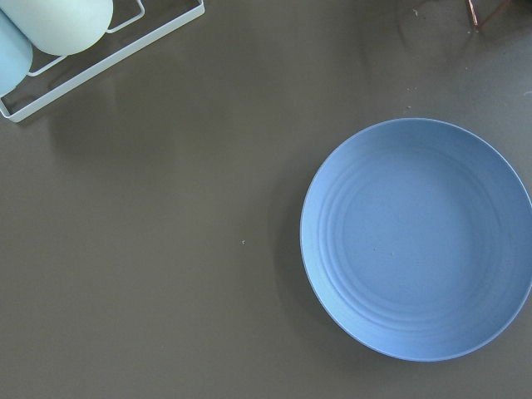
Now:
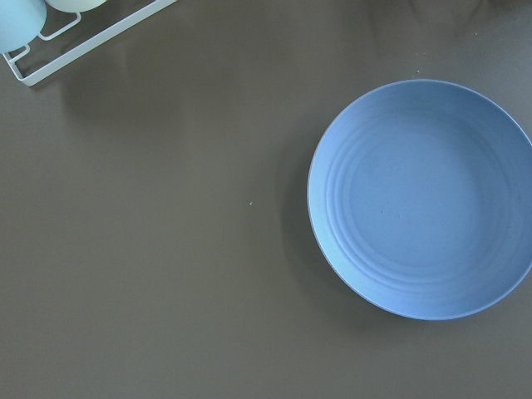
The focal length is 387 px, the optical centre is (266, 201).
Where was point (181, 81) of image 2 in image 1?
[172, 116]
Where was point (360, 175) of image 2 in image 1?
[352, 213]
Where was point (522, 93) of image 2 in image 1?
[512, 129]
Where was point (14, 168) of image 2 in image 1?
[1, 206]
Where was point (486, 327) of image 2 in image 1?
[478, 364]
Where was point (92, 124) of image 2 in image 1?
[81, 161]
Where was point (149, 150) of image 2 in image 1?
[139, 188]
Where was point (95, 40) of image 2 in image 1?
[83, 75]
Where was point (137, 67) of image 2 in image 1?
[127, 103]
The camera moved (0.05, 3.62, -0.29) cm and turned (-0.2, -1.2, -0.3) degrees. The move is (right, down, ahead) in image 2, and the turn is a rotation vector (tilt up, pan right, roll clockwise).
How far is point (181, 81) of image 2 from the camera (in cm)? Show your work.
In image 1: (172, 116)
Lens distortion: small
Corrected for the turn = (172, 116) rotated by (0.2, 1.2, 0.3) degrees = (181, 115)
Parallax in y = 115 - 81 = 34 px
Pixels from centre = 115 - 201 = -86 px
Depth = (focal length · move down - pixels from centre · move ahead) / parallax = (387 · 3.62 - (-86) · (-0.29)) / 34 = (1400.94 - 24.94) / 34 = 1376 / 34 = 40.5 cm
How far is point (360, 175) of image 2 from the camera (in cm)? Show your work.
In image 1: (352, 213)
Lens distortion: small
Corrected for the turn = (352, 213) rotated by (0.2, 1.2, 0.3) degrees = (360, 212)
Parallax in y = 212 - 175 = 37 px
Pixels from centre = 212 - 201 = 11 px
Depth = (focal length · move down - pixels from centre · move ahead) / parallax = (387 · 3.62 - 11 · (-0.29)) / 37 = (1400.94 - (-3.19)) / 37 = 1404.13 / 37 = 37.9 cm
